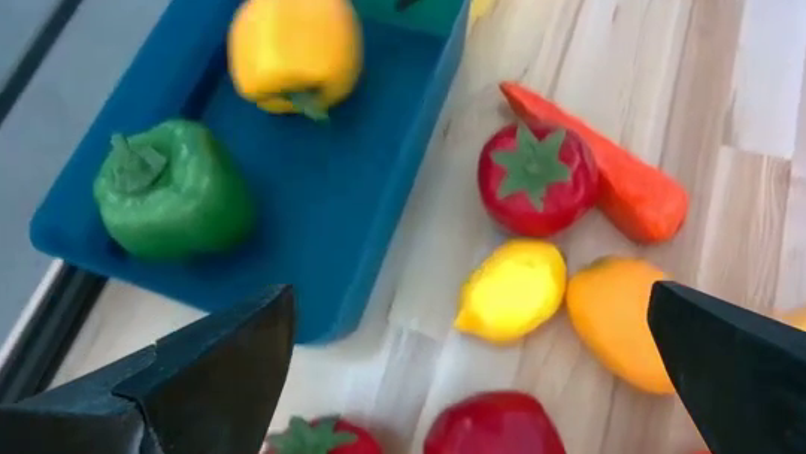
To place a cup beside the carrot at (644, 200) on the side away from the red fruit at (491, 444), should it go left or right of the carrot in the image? right
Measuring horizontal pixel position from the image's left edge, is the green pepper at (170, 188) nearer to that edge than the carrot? yes
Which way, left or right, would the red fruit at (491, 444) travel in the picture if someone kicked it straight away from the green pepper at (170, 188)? right
